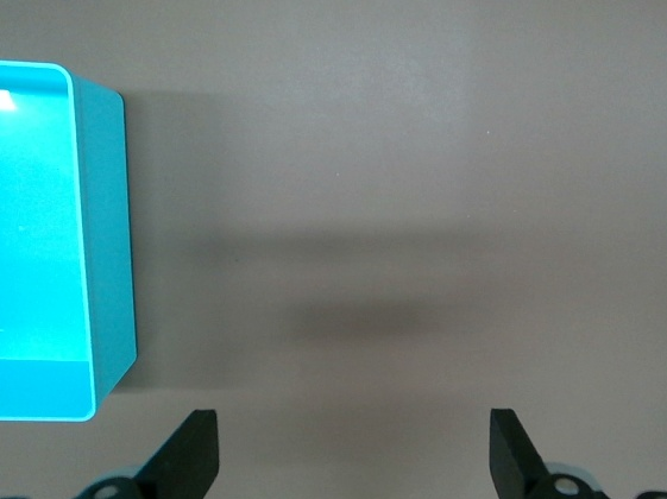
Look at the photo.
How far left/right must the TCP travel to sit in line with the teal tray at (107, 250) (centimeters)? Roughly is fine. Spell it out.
twenty-six centimetres to the left
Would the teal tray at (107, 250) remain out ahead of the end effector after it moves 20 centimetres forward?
yes
